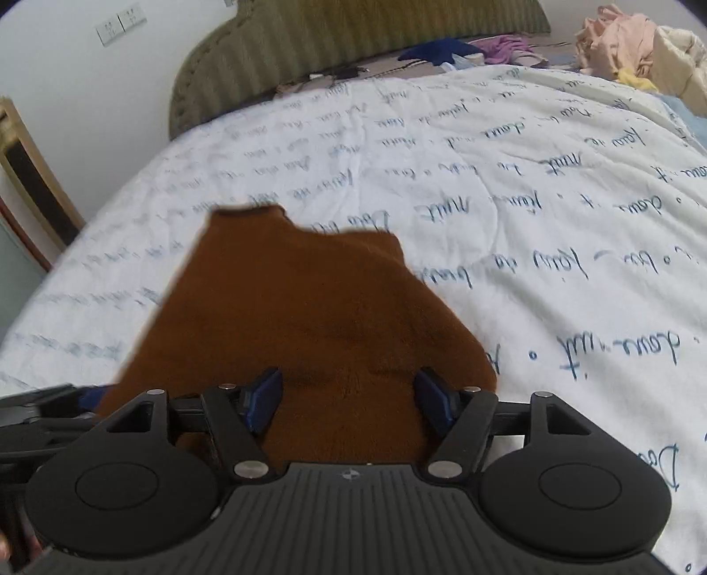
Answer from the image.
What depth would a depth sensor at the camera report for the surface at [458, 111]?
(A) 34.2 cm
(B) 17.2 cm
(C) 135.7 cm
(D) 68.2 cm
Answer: A
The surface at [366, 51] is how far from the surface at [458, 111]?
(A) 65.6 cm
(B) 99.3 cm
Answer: B
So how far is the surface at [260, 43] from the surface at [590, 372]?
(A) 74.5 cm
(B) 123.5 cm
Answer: B
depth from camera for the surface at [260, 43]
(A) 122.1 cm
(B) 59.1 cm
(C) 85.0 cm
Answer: C
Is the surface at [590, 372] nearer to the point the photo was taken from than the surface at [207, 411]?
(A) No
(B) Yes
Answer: A
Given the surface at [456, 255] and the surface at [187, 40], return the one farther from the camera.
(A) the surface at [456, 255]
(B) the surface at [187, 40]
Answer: B
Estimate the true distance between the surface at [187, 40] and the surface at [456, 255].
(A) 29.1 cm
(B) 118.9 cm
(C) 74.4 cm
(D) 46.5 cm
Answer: B
